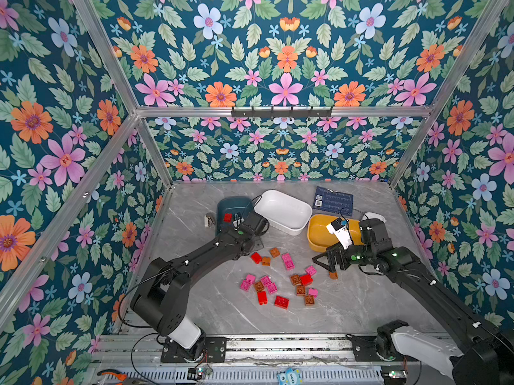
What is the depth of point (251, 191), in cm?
118.2
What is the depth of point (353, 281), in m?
0.899
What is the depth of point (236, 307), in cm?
83.9
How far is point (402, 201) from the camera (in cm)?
119.4
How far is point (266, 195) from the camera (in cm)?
108.6
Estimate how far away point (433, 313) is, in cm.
48.8
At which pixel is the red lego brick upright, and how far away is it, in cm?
(262, 299), 84.7 cm
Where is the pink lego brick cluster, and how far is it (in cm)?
(271, 286), 86.6 cm
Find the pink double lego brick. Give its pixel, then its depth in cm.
(289, 264), 93.1 cm
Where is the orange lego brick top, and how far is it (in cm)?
(275, 252), 95.6 cm
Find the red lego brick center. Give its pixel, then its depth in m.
(306, 279), 0.881 m
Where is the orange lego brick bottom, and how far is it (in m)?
(309, 300), 0.839 m
